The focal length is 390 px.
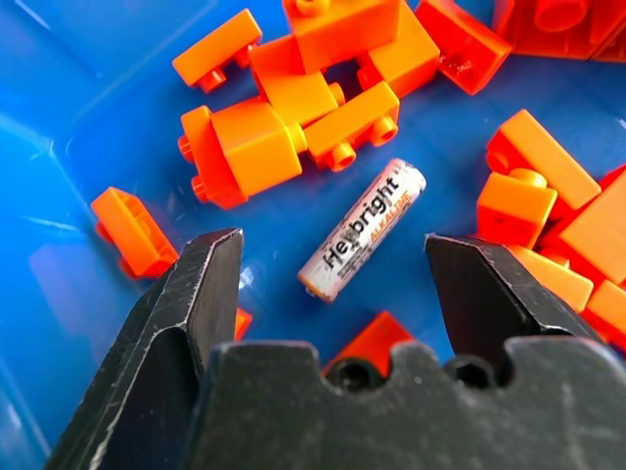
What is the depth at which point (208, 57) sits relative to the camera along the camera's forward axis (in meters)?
0.13

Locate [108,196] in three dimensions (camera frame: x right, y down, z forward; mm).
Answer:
(-65, -12, 124)

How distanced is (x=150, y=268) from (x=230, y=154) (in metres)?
0.04

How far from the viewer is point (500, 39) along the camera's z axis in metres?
0.12

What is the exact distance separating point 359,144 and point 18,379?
10.8 cm

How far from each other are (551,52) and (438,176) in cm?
5.5

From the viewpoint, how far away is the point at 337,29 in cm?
10.7

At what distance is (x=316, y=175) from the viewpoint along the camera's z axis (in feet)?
0.43

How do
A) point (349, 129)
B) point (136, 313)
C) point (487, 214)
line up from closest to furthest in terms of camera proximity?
point (136, 313) < point (487, 214) < point (349, 129)

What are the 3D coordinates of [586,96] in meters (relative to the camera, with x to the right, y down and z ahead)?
(0.090, -0.045, 0.123)

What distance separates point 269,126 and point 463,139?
65 millimetres

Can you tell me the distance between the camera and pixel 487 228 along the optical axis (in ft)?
0.33

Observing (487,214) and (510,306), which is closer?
(510,306)

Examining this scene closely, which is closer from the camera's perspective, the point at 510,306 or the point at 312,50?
the point at 510,306

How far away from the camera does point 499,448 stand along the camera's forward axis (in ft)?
0.14

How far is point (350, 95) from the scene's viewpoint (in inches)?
5.17

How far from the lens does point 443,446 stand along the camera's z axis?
0.04 m

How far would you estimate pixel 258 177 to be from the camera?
0.11 metres

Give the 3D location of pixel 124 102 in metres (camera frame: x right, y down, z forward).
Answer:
(-0.071, -0.051, 0.148)

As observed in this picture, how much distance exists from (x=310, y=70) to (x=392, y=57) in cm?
2.6

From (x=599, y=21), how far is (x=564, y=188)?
0.175 feet

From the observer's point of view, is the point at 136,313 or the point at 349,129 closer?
the point at 136,313

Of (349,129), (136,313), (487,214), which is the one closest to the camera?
(136,313)
